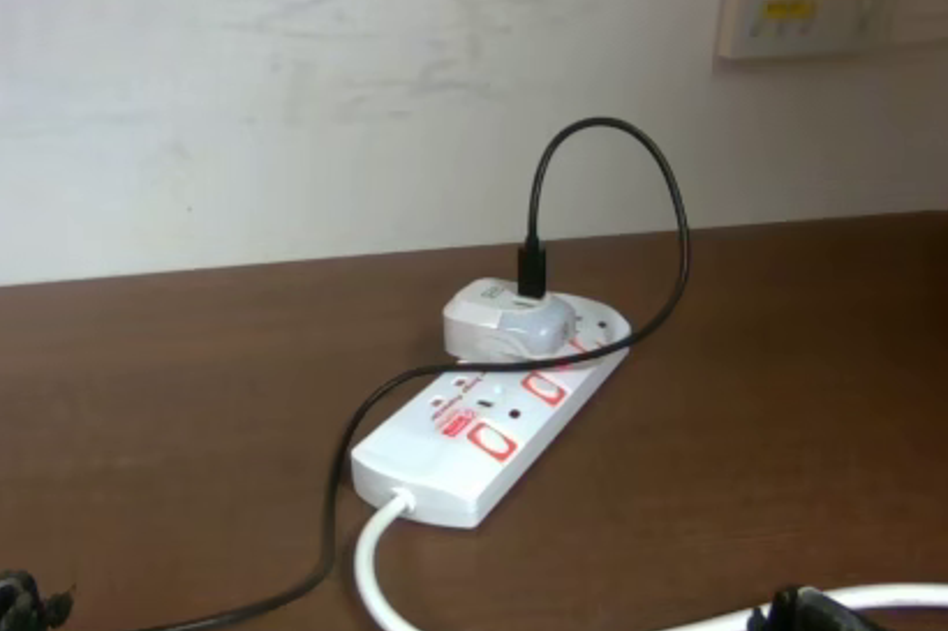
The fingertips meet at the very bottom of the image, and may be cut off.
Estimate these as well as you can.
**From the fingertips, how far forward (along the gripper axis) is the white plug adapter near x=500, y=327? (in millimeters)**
Roughly 290 millimeters ahead of the tips.

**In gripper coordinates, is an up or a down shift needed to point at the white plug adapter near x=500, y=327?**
It's down.

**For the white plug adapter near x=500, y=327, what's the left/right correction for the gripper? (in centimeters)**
Best guess: 4.5 centimeters to the right.

